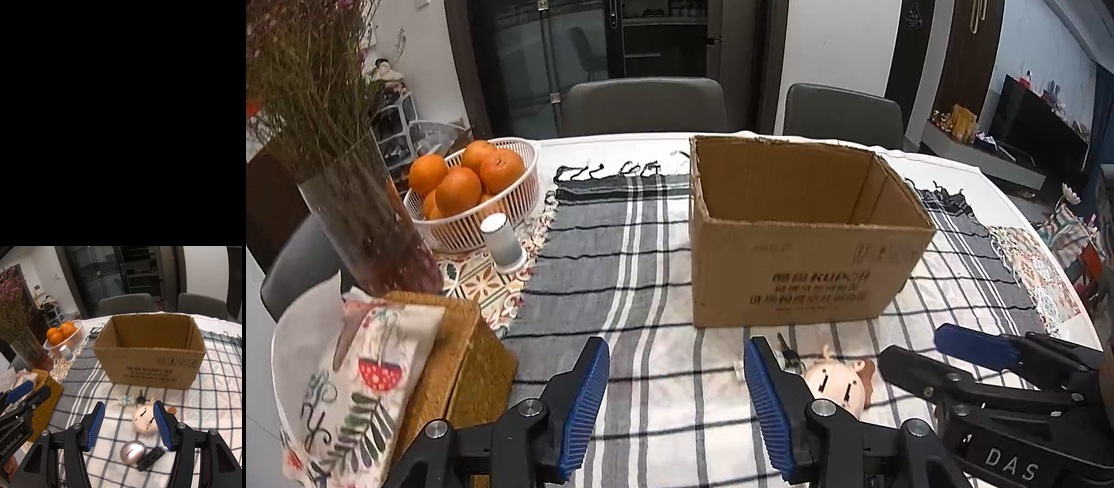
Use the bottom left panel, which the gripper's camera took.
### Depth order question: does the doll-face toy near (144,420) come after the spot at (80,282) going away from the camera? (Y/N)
N

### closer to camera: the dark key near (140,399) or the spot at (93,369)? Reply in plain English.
Between the dark key near (140,399) and the spot at (93,369), the one more in the foreground is the dark key near (140,399).

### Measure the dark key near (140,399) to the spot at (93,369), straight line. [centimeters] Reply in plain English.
The 3D distance between the dark key near (140,399) and the spot at (93,369) comes to 21.0 cm.

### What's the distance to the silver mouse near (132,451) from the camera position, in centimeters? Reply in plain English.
The estimated depth of the silver mouse near (132,451) from the camera is 19.0 cm.

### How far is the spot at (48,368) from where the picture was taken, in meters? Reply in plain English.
The depth of the spot at (48,368) is 0.482 m.

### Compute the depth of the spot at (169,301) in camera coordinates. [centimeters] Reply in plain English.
Measured from the camera, the spot at (169,301) is 136.2 cm away.

